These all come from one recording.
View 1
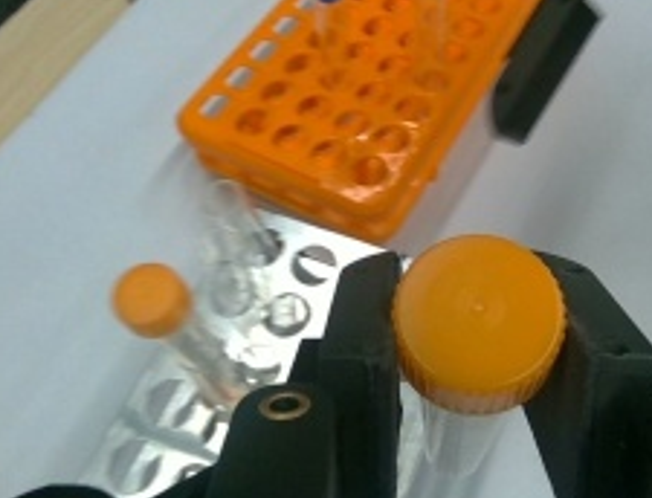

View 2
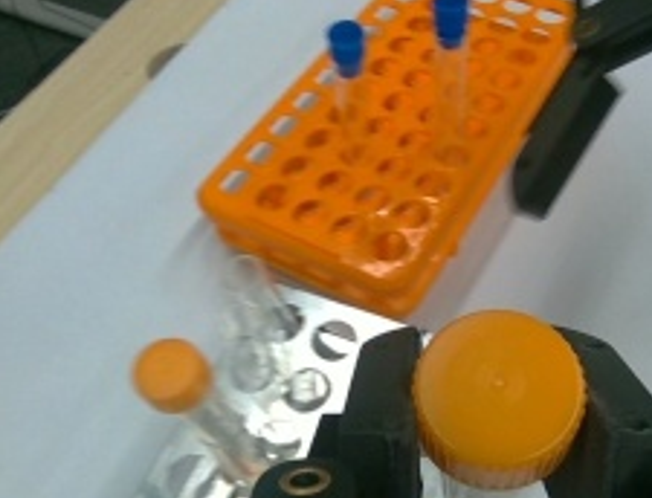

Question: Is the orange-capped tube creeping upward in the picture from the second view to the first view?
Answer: yes

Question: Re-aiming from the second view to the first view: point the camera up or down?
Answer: down

